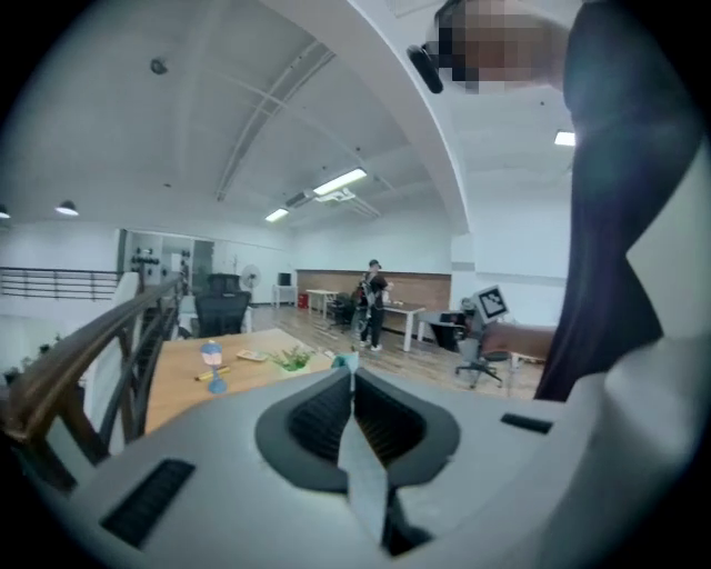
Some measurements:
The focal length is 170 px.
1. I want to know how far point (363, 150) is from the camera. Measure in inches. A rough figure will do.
~94 in
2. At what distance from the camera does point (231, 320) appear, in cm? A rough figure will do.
~129 cm
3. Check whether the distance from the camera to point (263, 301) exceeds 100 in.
yes
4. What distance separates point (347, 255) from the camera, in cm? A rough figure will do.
~449 cm
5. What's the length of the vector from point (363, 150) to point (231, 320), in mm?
~3105 mm
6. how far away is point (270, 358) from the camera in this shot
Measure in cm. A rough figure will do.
~78 cm
